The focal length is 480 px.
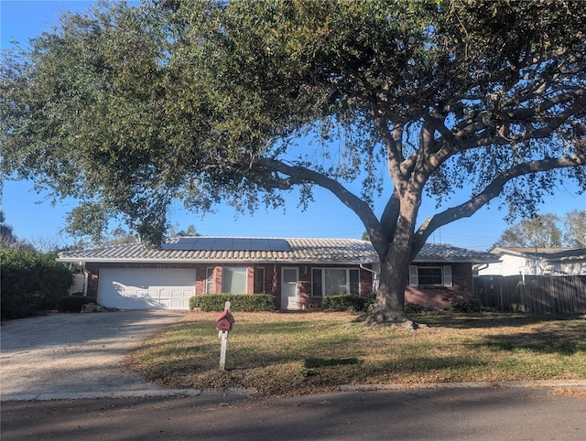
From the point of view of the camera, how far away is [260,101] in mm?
8016

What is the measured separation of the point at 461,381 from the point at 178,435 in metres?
4.63

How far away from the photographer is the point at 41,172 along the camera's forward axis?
13.1 m

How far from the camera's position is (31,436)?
511 centimetres

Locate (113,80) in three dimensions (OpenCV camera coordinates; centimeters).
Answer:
(-390, -303, 1031)

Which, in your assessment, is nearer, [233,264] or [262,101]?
[262,101]

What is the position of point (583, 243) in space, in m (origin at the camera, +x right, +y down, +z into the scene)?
(30.60, 2.46, 50.06)

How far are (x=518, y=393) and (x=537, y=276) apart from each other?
16505mm

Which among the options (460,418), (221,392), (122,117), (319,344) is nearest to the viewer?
(460,418)

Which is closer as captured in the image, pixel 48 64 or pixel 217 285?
pixel 48 64

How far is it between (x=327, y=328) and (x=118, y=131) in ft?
26.0

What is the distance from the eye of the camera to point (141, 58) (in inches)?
371

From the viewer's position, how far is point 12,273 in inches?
656

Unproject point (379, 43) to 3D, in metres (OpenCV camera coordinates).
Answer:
(1.40, -2.86, 7.68)

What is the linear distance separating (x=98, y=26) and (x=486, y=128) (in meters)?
10.1

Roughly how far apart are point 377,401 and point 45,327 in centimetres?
1245

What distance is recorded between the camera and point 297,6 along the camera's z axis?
709 cm

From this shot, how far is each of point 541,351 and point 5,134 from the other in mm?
13875

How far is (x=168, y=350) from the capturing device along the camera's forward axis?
10.0 m

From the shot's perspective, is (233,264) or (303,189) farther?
(233,264)

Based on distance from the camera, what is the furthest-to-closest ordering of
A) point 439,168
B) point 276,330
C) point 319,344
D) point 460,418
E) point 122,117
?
point 439,168
point 276,330
point 319,344
point 122,117
point 460,418

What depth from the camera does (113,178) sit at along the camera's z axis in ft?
36.8

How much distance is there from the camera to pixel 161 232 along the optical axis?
15.7 meters
